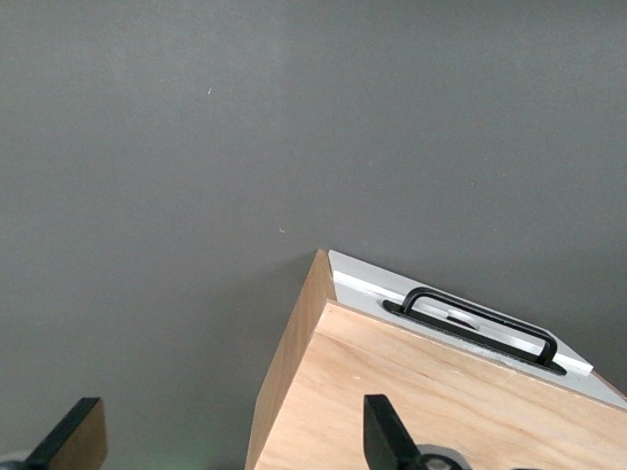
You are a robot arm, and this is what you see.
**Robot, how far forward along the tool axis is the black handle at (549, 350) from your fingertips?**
0.278 metres

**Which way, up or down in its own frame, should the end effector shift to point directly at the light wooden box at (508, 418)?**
down

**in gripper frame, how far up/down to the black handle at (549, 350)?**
0.056 metres down

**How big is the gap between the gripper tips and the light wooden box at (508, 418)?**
0.365 metres

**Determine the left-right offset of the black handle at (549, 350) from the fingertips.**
0.299 metres right

